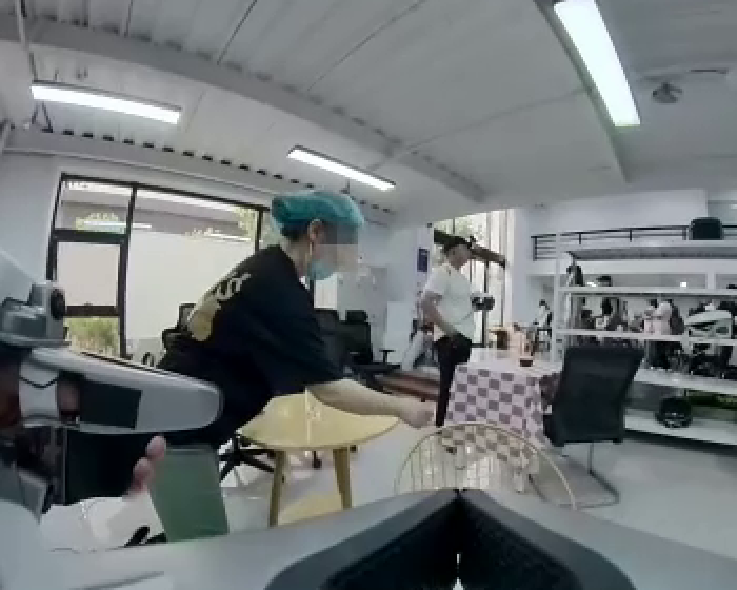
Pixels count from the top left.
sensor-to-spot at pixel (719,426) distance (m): 1.59
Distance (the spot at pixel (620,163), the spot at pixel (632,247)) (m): 0.98
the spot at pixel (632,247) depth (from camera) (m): 2.30
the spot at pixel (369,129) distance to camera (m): 3.17
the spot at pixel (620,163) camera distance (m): 2.53
